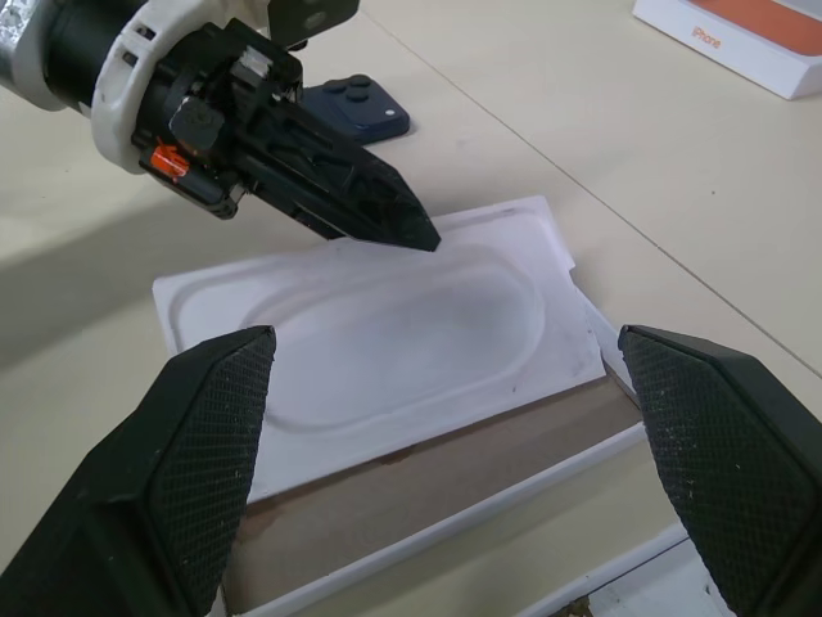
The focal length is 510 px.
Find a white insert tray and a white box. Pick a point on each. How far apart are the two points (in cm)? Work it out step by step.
White insert tray: pixel (347, 302), depth ≈ 19.4 cm
White box: pixel (789, 73), depth ≈ 39.2 cm
Difference in the image plane ≈ 36.7 cm
Depth difference = 39.2 - 19.4 = 19.8 cm
Distance = sqrt(difference in the image plane^2 + depth difference^2) = sqrt(36.7^2 + 19.8^2) = 41.7 cm
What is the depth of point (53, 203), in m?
0.29
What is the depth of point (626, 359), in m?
0.10
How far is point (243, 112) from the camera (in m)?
0.16
